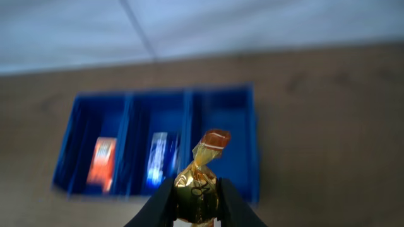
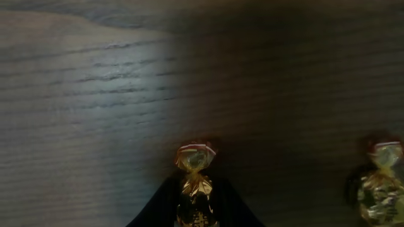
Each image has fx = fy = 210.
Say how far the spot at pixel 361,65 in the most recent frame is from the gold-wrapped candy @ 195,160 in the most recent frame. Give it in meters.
0.083 meters.
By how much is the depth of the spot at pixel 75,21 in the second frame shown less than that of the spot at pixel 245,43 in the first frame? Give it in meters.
0.306 meters.
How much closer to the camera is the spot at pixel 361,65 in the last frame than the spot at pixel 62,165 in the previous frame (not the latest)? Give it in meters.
0.216 meters.
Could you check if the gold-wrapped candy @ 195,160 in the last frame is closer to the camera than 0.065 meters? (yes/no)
No.
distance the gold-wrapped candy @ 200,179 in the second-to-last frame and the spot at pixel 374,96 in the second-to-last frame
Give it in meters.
0.420 meters.
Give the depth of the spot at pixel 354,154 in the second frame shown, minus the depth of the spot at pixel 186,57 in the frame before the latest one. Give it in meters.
-0.344 meters.
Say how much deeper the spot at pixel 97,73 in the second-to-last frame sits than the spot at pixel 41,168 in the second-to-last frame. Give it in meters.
0.071 meters.
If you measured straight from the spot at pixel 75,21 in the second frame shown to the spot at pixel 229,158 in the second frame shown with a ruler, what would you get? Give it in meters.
0.088 meters.
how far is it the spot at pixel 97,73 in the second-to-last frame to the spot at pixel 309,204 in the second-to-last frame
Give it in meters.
0.486 meters.
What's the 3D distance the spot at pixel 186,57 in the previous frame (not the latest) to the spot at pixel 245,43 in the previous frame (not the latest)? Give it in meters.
0.127 meters.
